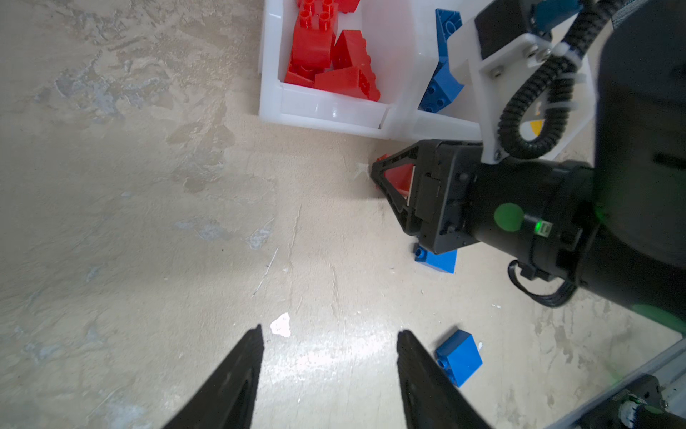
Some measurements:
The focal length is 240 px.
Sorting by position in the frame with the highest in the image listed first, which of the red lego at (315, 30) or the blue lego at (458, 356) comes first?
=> the red lego
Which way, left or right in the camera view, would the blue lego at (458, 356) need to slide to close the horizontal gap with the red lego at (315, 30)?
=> left
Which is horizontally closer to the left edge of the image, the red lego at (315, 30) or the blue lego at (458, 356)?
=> the red lego
